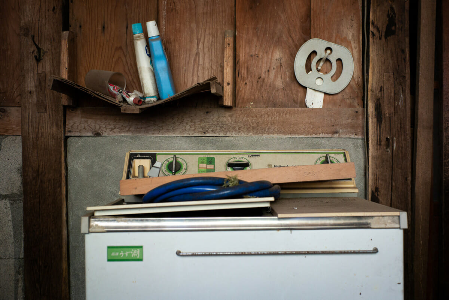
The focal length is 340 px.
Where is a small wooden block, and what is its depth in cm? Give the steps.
Location: (229, 70)
Edge pixels: (228, 106), (229, 30)
Apparent span = √((229 − 228)² + (106 − 30)²) = 76 px
True span ≈ 22.6 cm
Depth = focal length × true span / apparent span = 340 × 22.6 / 76 = 101.1 cm
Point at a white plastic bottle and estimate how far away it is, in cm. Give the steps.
Location: (144, 65)
Edge pixels: (136, 23), (152, 103)
Apparent span = √((152 − 136)² + (103 − 23)²) = 82 px
True span ≈ 23.4 cm
Depth = focal length × true span / apparent span = 340 × 23.4 / 82 = 97.0 cm
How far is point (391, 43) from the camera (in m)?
1.038
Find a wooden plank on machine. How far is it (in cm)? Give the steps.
Location: (253, 177)
Edge pixels: (119, 186), (355, 170)
Apparent span = √((355 − 119)² + (186 − 170)²) = 237 px
True span ≈ 53.8 cm
Depth = focal length × true span / apparent span = 340 × 53.8 / 237 = 77.2 cm
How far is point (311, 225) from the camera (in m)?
0.680
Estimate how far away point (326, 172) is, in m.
0.784
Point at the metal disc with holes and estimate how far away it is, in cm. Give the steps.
Location: (321, 77)
Edge pixels: (295, 57), (352, 76)
Apparent span = √((352 − 295)² + (76 − 57)²) = 60 px
True span ≈ 18.3 cm
Depth = focal length × true span / apparent span = 340 × 18.3 / 60 = 103.7 cm
